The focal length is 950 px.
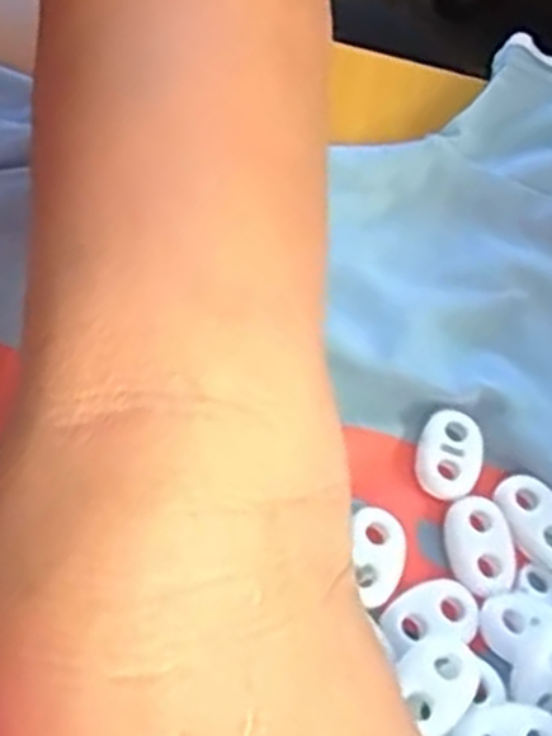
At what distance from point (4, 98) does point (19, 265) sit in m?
0.059

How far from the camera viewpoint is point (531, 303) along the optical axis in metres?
0.272

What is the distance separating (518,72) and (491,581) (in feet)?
0.528

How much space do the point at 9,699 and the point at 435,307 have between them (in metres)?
0.164

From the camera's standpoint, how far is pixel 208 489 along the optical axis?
14.1 centimetres

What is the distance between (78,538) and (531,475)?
0.142 metres

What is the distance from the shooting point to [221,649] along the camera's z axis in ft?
0.455

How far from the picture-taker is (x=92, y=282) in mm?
145

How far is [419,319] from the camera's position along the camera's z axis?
10.25 inches

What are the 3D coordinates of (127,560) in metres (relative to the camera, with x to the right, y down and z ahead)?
(-0.021, 0.026, 0.135)

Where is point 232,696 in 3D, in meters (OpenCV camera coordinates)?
(-0.007, 0.044, 0.139)

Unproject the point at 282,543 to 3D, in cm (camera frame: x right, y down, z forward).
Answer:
(0.0, 2.5, 14.7)

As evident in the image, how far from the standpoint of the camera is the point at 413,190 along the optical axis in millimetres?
282

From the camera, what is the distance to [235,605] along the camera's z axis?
0.140 m

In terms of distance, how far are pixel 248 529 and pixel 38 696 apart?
3.6 cm

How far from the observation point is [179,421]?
14.0cm

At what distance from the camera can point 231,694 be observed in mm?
138
